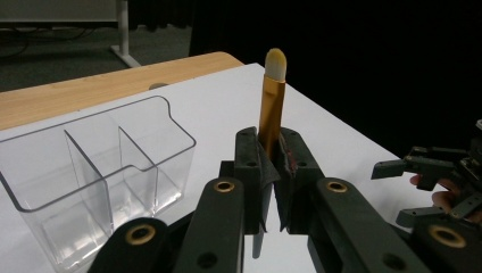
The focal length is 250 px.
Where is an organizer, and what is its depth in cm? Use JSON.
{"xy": [94, 170], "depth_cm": 16.7}
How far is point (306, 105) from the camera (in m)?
0.512
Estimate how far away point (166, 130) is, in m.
0.242
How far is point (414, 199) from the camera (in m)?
0.392
